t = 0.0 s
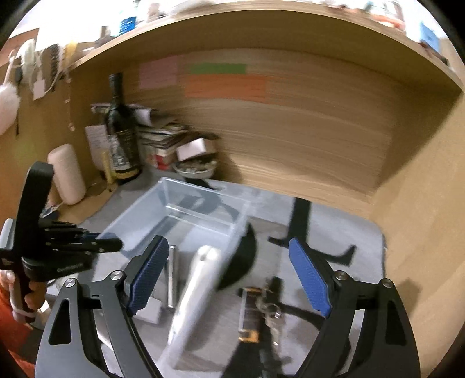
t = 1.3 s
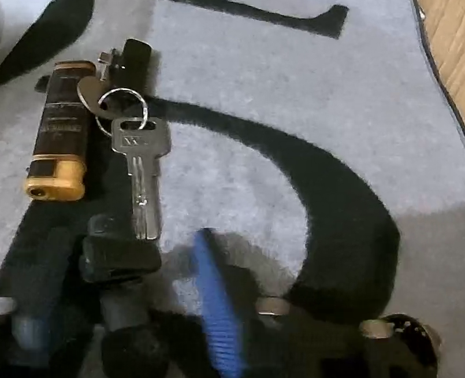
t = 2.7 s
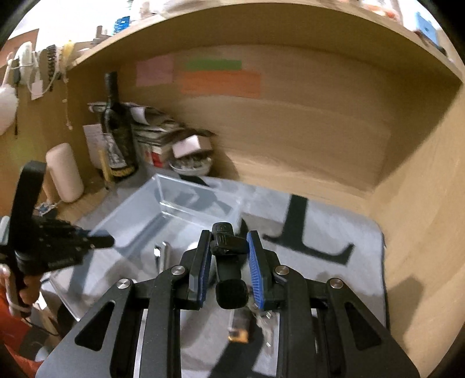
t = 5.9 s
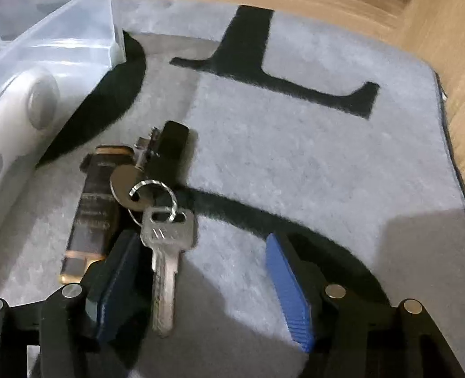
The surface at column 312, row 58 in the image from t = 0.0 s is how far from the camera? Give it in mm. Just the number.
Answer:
258
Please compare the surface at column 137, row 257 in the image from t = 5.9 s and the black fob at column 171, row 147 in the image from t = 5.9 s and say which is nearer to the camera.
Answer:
surface at column 137, row 257 in the image from t = 5.9 s
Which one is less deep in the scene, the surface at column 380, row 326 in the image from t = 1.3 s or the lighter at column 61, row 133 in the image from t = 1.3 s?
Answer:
surface at column 380, row 326 in the image from t = 1.3 s
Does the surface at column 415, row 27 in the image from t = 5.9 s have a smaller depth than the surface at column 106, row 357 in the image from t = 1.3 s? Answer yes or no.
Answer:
No
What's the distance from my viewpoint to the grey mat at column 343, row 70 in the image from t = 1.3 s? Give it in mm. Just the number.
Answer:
211
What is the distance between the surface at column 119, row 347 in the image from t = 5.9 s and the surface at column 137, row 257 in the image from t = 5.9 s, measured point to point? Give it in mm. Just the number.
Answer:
40
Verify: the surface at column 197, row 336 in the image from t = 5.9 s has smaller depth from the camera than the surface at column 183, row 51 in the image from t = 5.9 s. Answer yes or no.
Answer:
Yes
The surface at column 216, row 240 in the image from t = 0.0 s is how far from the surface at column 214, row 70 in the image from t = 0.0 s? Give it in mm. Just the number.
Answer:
372
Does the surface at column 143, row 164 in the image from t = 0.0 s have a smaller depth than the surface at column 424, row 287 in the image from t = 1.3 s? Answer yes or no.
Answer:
No
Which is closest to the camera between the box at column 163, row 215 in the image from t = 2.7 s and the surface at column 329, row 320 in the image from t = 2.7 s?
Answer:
surface at column 329, row 320 in the image from t = 2.7 s
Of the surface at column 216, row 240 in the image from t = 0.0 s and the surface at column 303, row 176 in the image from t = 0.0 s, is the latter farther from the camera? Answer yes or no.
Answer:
Yes
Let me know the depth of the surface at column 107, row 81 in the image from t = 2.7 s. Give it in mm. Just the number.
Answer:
259
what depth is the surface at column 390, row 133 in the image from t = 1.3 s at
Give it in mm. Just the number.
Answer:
186
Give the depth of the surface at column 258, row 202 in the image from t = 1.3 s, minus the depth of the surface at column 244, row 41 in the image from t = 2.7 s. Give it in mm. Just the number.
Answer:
-132
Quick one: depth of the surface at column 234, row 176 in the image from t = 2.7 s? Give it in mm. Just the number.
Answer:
475
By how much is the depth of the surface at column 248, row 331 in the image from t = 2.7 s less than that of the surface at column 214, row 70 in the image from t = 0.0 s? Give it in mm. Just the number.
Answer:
190
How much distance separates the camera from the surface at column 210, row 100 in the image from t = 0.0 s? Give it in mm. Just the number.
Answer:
397
